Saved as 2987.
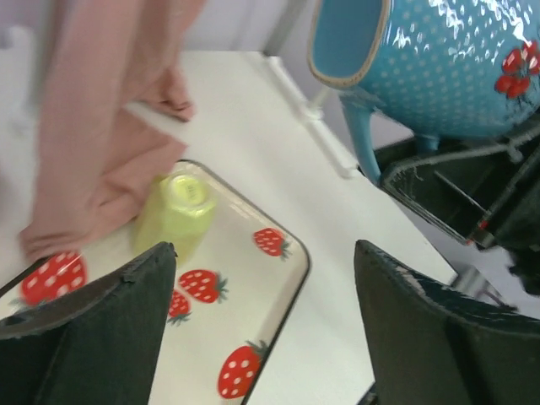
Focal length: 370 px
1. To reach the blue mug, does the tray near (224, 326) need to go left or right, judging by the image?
right
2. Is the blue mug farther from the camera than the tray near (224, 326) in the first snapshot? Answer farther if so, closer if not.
closer
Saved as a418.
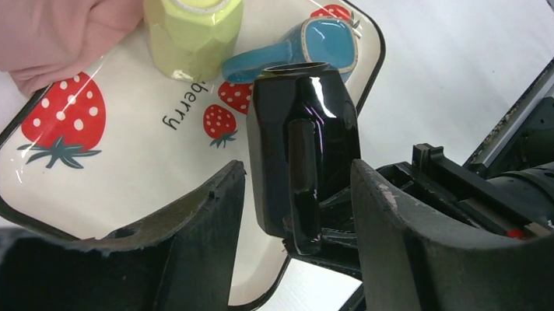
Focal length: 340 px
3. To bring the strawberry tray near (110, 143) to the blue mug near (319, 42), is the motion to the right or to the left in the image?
right
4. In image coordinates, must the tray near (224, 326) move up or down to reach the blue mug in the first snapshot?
up
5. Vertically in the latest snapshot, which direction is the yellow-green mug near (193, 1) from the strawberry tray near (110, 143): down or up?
up
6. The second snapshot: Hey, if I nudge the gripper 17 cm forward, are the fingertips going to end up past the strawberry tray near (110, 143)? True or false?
true
